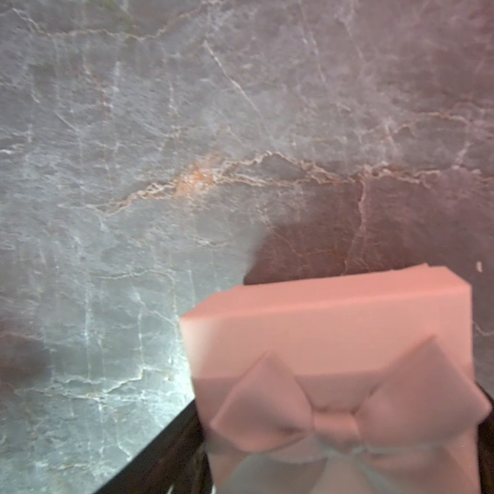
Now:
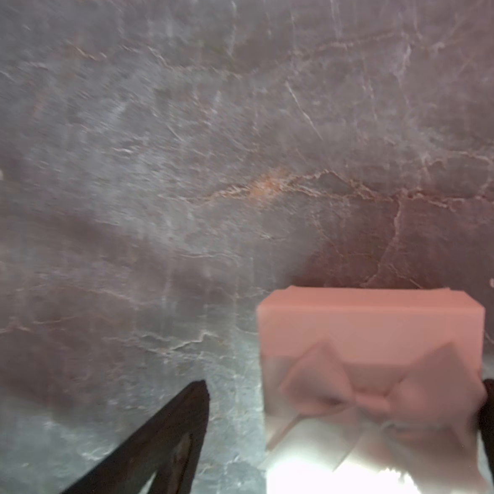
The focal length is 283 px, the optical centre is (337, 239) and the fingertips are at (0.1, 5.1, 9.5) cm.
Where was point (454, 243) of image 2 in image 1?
[432, 226]
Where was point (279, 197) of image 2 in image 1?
[215, 192]
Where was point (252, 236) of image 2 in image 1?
[186, 244]
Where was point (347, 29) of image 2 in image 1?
out of view
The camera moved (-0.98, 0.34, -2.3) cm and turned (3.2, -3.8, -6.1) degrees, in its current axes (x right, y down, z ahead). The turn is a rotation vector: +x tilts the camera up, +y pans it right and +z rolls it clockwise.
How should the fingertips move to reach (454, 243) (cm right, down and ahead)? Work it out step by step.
Match in image 1: (432, 226)
Lens distortion: small
Corrected for the turn = (432, 226) rotated by (-3.2, 3.8, 6.1) degrees = (453, 253)
Shift in y = 253 - 243 = 10 px
Pixels from centre = 253 - 239 = 14 px
Depth = (focal length * move down - pixels from centre * move ahead) / shift = (283 * 0.34 - 14 * (-2.3)) / 10 = (96.22 - (-32.2)) / 10 = 128.42 / 10 = 12.8 cm
Right of the camera = (x - centre x) * depth / focal length = (454 - 337) * 12.8 / 283 = 5.3 cm
Down from the camera = (y - centre y) * depth / focal length = (243 - 239) * 12.8 / 283 = 0.2 cm
From the fingertips = (right, down, depth) - fingertips = (5.3, 0.2, 12.8) - (0.1, 5.1, 9.5) = (5.2, -4.9, 3.3) cm
Between the fingers? no
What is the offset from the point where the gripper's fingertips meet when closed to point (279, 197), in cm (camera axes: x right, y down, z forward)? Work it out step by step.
Match in image 1: (215, 192)
Lens distortion: small
Corrected for the turn = (215, 192) rotated by (-3.2, 3.8, 6.1) degrees = (242, 198)
Shift in x = 242 - 279 = -37 px
Pixels from centre = 242 - 337 = -95 px
Depth = (focal length * move right - pixels from centre * move ahead) / shift = (283 * (-0.98) - (-95) * (-2.3)) / (-37) = (-277.34 - 218.5) / (-37) = -495.84 / (-37) = 13.4 cm
Right of the camera ≈ -2.7 cm
Down from the camera ≈ -1.8 cm
From the fingertips = (right, down, depth) - fingertips = (-2.7, -1.8, 13.4) - (0.1, 5.1, 9.5) = (-2.8, -6.9, 3.9) cm
Between the fingers? no
